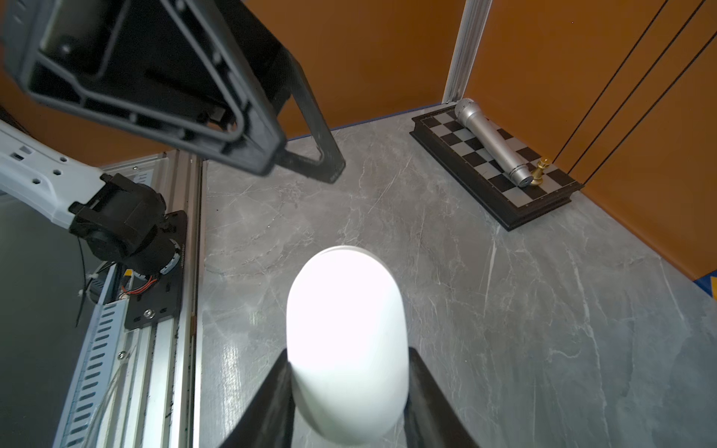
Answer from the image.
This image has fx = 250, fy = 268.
Question: Point (451, 420) is it farther from camera than point (108, 329)?
Answer: no

Question: Can you tell how far point (426, 408) is from the camera? Answer in a sentence.
Answer: Looking through the camera, point (426, 408) is about 68 millimetres away.

Question: Is it the case that point (83, 189) lies farther from the camera than point (535, 317)?
Answer: no

Question: What's the as-the-crow-flies distance from point (426, 408) to point (451, 420)? Answer in a sentence.
Answer: The estimated distance from point (451, 420) to point (426, 408) is 7 millimetres.

Question: Can you tell how far point (209, 333) is from the camera? Answer in a sentence.
Answer: In this image, the depth of point (209, 333) is roughly 351 millimetres.

